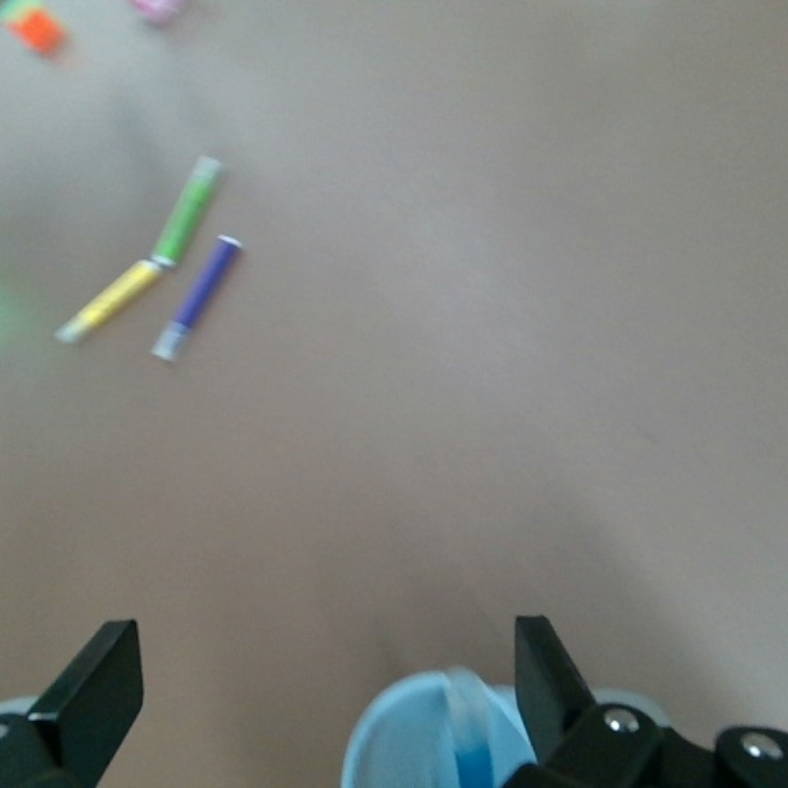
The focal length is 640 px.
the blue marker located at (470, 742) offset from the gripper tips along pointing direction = 3.5 inches
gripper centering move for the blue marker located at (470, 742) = 2.1 inches to the right; 3.8 inches down
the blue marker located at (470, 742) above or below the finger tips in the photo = below
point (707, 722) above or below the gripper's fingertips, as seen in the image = below
